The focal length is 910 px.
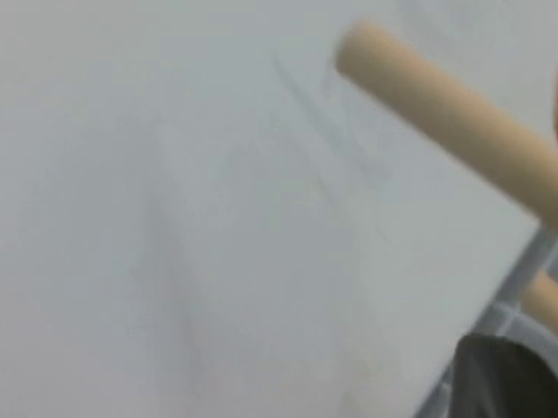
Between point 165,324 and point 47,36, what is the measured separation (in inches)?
5.30

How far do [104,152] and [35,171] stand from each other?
0.026m

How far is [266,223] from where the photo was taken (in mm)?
382

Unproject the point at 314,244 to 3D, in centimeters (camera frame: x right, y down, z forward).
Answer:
(1.6, 1.6, 40.8)

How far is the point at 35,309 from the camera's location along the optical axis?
321mm

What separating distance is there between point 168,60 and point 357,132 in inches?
4.30

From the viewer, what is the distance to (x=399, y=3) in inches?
14.95

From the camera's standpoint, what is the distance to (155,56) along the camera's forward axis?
31.3 centimetres

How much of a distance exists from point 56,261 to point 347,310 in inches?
6.65

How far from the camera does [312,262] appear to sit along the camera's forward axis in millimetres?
412

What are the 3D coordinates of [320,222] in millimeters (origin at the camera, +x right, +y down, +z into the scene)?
(18, 6, 404)

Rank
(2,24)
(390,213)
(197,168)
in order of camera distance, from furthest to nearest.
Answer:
(390,213)
(197,168)
(2,24)

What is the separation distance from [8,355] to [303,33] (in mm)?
164

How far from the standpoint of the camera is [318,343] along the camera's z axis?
1.436 ft

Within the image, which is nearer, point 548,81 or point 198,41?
point 198,41

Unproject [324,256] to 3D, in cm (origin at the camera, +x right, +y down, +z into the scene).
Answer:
(2.1, 2.2, 41.6)

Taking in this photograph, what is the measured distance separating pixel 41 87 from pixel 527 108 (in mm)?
265

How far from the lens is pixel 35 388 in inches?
13.18

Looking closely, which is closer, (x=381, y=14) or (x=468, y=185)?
(x=381, y=14)

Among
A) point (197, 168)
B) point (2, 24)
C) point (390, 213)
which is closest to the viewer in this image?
point (2, 24)

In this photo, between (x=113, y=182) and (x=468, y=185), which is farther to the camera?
(x=468, y=185)

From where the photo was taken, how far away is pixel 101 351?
1.148 ft

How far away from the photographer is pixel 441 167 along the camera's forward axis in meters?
0.444
